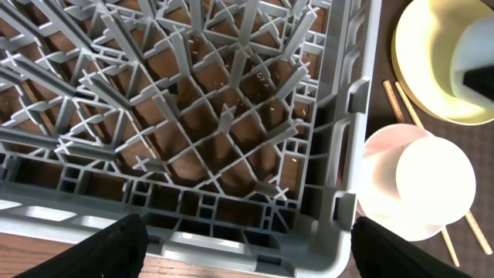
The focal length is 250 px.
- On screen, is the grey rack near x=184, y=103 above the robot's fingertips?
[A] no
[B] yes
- [B] yes
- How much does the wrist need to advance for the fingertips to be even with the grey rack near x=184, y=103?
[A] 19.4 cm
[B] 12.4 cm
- [A] 19.4 cm
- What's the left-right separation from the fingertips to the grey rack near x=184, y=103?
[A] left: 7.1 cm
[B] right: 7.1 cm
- [A] left: 7.1 cm
